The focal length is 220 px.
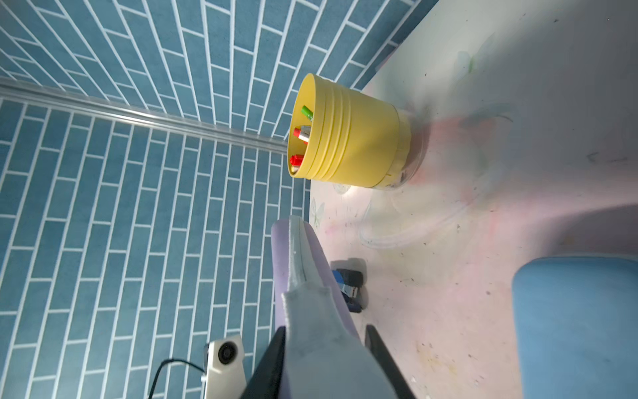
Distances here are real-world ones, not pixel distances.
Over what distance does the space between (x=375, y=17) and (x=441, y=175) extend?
262 mm

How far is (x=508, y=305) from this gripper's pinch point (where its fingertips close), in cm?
18.9

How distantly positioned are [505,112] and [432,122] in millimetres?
86

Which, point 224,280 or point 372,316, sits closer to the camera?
point 372,316

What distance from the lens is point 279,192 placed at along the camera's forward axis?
2.446 feet

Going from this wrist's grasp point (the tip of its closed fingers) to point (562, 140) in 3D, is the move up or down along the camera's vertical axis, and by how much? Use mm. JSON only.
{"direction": "up", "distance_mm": 98}

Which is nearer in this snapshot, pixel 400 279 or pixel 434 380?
pixel 434 380

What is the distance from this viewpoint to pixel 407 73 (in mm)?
339

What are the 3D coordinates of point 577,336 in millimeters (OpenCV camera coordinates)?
(143, 68, 125)

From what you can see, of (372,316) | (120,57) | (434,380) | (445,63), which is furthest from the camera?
(120,57)

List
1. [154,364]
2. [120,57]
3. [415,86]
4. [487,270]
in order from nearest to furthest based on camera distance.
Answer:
[487,270] → [415,86] → [120,57] → [154,364]

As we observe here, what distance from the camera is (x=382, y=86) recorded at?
1.309 ft

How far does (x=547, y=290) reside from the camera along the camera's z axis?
0.138 m

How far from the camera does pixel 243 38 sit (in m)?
0.392

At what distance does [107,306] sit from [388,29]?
80.9 centimetres

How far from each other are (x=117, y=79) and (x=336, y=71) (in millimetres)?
483

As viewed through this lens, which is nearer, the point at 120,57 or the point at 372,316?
the point at 372,316

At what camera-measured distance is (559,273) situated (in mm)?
135

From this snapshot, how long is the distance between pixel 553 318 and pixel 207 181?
2.384ft

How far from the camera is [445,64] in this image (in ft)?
0.914

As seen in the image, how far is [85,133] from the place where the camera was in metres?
0.564

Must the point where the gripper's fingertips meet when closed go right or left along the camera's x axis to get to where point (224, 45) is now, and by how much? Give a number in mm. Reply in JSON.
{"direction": "left", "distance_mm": 177}

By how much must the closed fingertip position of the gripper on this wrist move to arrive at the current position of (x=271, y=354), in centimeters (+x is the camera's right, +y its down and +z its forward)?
(-1.8, -0.4, -1.9)

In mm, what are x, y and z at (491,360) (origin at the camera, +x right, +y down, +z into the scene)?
(152, 128, 201)

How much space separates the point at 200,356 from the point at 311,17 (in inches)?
29.61

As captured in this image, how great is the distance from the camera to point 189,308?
23.50 inches

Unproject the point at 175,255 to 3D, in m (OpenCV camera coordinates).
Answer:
(-0.394, 0.124, 0.603)
